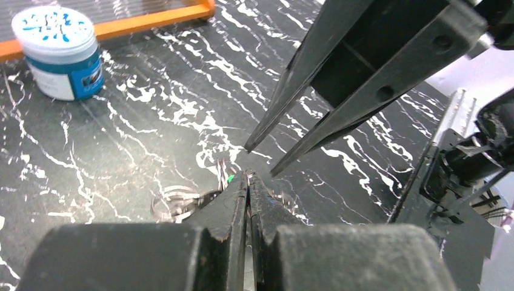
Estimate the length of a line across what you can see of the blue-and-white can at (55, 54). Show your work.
Real size ≈ 6.6 cm
Endpoints: (29, 66), (95, 37)
Size in the image = √((95 - 29)² + (66 - 37)²) = 72 px
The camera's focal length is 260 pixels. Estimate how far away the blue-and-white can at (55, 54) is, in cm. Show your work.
Depth = focal length × real size / size in the image = 260 × 6.6 / 72 = 23.8 cm
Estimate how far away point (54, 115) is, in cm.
26.8
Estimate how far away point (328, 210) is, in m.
0.306
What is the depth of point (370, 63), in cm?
15.8
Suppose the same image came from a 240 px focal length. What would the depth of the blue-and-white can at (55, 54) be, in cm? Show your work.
Depth = focal length × real size / size in the image = 240 × 6.6 / 72 = 22.0 cm
